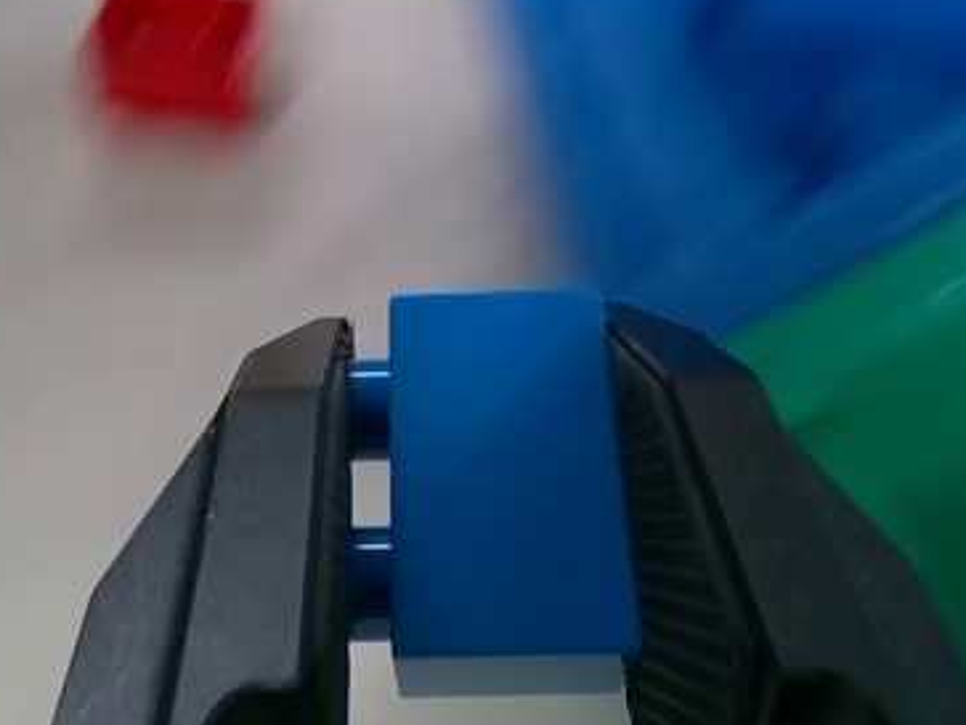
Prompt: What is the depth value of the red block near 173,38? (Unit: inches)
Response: roughly 8.5 inches

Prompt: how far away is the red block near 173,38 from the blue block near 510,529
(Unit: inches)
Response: roughly 6.3 inches

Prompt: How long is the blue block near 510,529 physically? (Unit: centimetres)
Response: roughly 3.3 centimetres

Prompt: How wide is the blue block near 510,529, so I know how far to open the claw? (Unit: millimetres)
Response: roughly 18 millimetres

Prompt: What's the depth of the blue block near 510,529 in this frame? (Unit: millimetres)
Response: roughly 81 millimetres

